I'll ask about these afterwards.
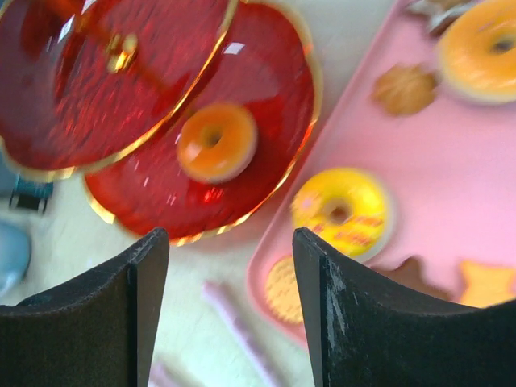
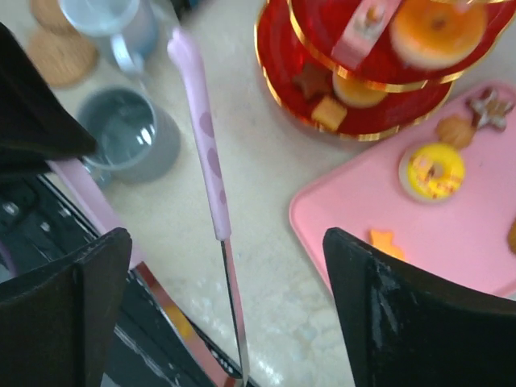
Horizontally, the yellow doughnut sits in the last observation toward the right.
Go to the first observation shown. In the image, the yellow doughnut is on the right.
